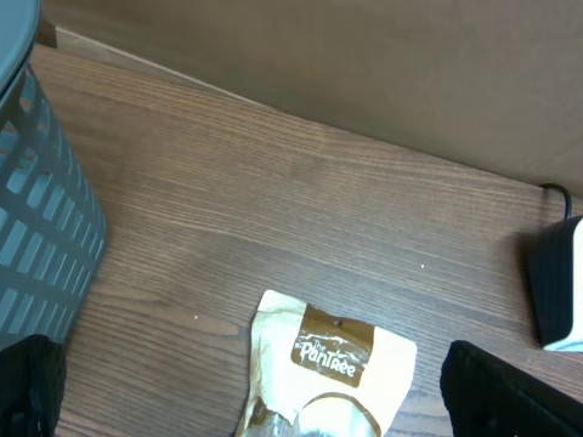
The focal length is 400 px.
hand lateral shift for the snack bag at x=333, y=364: Right 0.077 m
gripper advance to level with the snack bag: 0.192 m
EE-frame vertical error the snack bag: Down 0.203 m
